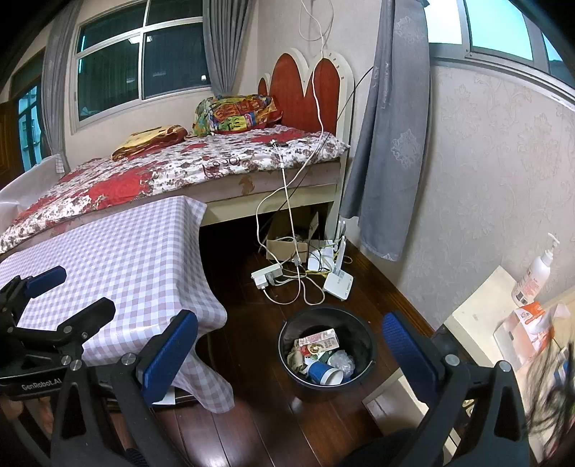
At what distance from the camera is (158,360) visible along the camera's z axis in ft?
0.214

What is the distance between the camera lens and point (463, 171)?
1.488ft

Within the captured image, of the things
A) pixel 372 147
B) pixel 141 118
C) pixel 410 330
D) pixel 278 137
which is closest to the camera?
pixel 410 330

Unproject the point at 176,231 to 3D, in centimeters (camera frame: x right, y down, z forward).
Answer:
(-28.3, -4.1, 49.9)

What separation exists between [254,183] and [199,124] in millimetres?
1038

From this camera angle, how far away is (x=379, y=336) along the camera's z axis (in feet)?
2.440

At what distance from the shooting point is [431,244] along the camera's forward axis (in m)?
0.631

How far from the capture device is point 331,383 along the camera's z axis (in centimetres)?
48.9

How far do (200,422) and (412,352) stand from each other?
0.709m

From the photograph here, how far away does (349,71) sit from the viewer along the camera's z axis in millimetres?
691

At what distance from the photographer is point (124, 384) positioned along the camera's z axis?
0.047m

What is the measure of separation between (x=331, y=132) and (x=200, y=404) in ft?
3.923

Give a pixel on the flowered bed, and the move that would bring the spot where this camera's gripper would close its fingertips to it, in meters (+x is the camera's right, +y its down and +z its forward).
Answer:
(187, 165), offset (-0.374, -0.334, 0.571)

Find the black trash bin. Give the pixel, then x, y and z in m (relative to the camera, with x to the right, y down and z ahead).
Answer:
(327, 353), at (0.113, 0.317, 0.598)

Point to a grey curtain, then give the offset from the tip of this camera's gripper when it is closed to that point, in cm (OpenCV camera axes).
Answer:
(392, 136), offset (26.4, -32.4, 34.7)

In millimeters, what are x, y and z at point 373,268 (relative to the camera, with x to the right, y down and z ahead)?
(380, 98, 956)

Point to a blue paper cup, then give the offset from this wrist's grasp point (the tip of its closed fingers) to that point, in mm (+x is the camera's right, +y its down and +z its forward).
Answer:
(325,374), offset (89, 284, 358)

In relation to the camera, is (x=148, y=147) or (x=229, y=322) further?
(x=148, y=147)

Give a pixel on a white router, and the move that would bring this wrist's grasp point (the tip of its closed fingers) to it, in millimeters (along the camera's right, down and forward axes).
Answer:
[340, 282], offset (213, 114, 789)

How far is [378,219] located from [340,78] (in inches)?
26.14

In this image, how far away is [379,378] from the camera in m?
0.610

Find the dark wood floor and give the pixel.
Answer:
[252, 413]

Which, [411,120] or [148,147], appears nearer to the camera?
[411,120]
